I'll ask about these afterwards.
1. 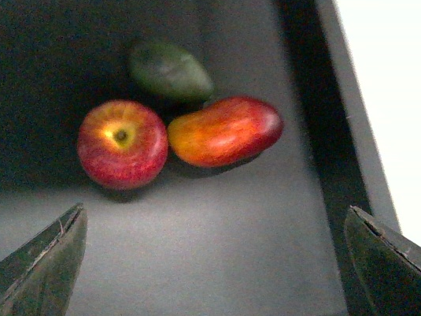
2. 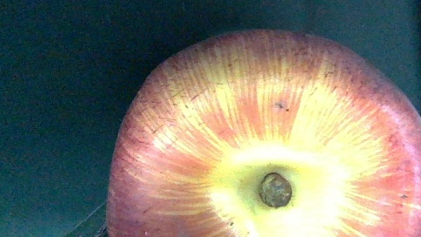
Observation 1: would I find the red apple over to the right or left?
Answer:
left
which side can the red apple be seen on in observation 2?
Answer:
right
